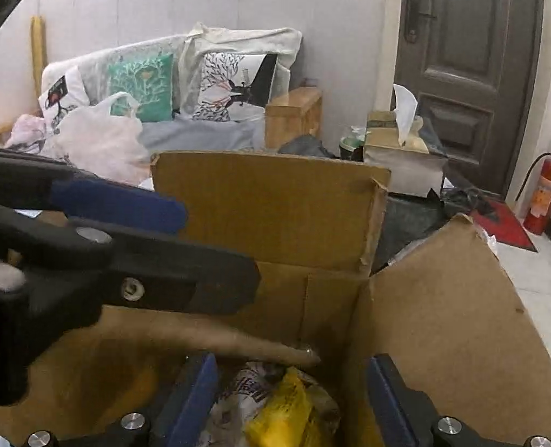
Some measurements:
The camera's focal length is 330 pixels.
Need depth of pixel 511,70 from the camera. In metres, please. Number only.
1.505
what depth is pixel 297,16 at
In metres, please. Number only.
1.504
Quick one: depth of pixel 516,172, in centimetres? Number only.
172.2
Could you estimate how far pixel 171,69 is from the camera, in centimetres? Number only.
158.9
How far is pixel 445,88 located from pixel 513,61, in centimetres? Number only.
52.1
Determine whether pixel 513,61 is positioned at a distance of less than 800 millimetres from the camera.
No
